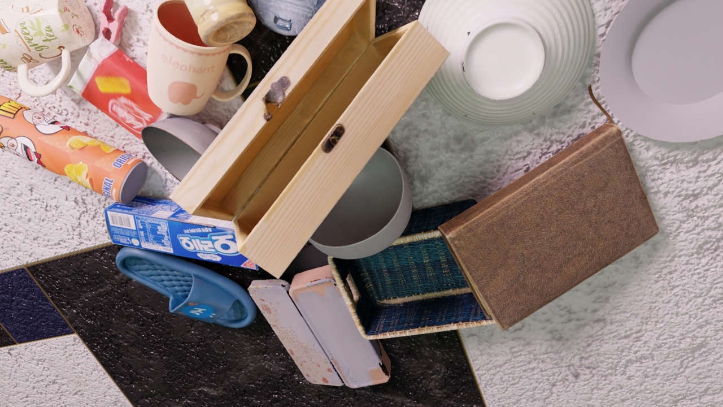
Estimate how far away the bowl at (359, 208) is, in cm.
59.7
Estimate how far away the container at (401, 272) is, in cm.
65.1
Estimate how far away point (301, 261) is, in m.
0.713
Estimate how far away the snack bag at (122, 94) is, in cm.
61.7
